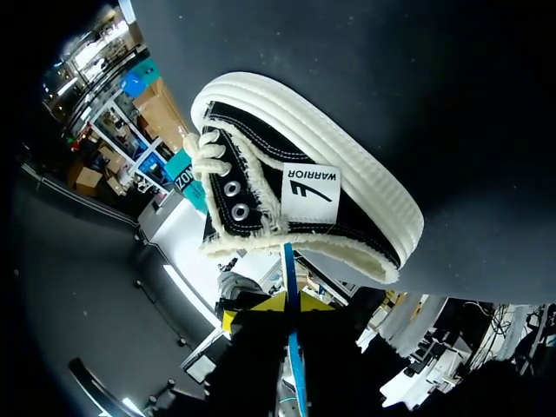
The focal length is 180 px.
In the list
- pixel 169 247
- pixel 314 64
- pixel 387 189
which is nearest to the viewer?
pixel 314 64

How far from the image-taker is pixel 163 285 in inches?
94.32

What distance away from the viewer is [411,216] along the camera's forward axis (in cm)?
10.5

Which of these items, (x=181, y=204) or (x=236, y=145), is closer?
(x=236, y=145)

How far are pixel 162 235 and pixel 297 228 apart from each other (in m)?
3.291

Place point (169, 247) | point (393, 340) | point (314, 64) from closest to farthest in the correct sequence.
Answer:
point (314, 64) → point (393, 340) → point (169, 247)

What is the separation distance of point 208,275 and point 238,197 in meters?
2.870

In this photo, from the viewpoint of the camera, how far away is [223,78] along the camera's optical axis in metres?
0.119

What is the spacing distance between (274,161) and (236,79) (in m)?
0.085

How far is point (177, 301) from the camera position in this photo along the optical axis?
7.803 ft

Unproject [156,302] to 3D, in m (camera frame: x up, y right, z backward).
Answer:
(-1.391, -2.252, -2.268)

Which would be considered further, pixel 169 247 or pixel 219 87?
pixel 169 247

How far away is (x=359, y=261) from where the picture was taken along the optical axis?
15.0 cm

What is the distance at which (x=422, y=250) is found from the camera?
0.140 m

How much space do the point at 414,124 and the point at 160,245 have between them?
3.380m

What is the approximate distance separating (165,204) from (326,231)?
10.982 feet

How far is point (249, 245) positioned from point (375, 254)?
3.08 inches

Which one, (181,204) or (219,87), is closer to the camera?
(219,87)

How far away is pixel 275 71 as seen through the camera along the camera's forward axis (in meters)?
0.102

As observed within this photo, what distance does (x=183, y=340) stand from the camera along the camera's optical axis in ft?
7.168

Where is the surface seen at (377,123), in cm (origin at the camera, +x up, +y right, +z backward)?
(5.7, 5.2, -8.8)

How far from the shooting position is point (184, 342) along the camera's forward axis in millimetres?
2173

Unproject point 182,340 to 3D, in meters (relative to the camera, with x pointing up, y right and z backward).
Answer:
(-2.000, -1.786, -2.159)
